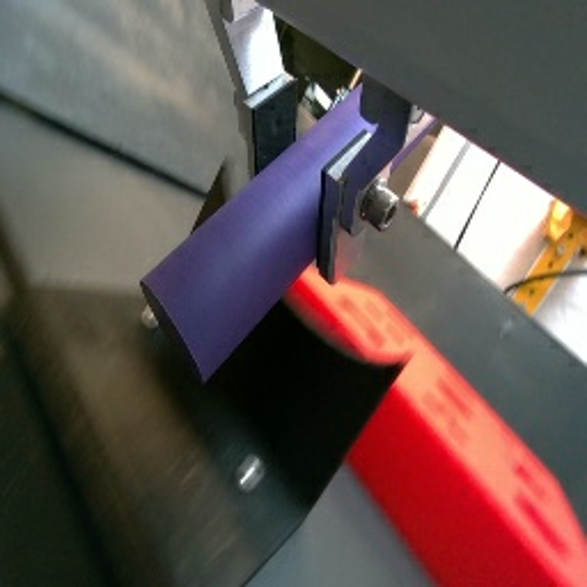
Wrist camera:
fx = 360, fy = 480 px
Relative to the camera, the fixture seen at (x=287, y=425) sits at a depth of 16.4 centimetres.
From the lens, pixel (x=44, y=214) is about 19.6 centimetres away.
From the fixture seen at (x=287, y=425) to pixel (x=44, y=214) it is 15.8 centimetres.
